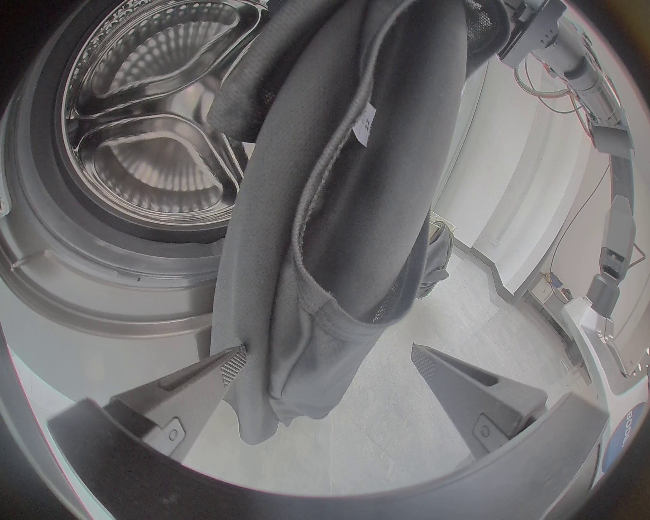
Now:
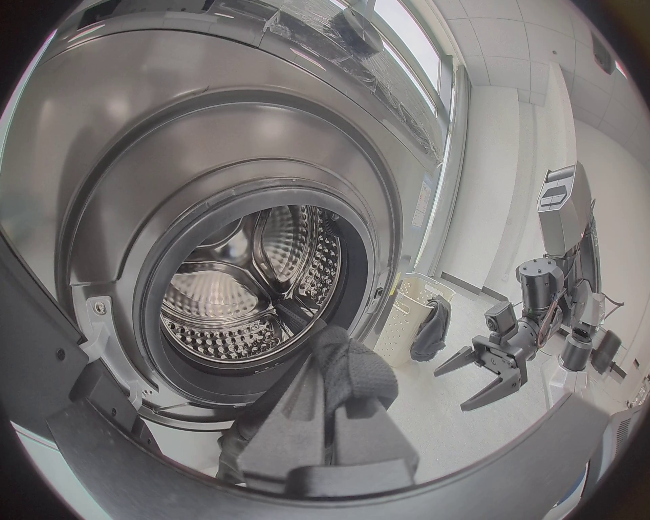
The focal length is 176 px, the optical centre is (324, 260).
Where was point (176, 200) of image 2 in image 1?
moved
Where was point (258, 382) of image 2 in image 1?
[181, 250]
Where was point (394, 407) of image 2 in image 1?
[384, 344]
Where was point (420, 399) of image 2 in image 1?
[412, 339]
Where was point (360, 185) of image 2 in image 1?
out of view
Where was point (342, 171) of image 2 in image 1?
out of view
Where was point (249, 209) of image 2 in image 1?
moved
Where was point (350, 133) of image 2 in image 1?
out of view
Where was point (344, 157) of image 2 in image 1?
out of view
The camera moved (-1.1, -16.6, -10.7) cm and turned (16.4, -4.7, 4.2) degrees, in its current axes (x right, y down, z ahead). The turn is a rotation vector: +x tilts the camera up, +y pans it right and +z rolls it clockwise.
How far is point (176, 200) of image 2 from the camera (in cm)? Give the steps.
Match in image 1: it moved, so can't triangulate
Estimated depth ≈ 9.2 cm
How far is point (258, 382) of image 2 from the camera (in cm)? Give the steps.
Match in image 1: (181, 250)
Lens distortion: too large to triangulate
Estimated depth ≈ 25.0 cm
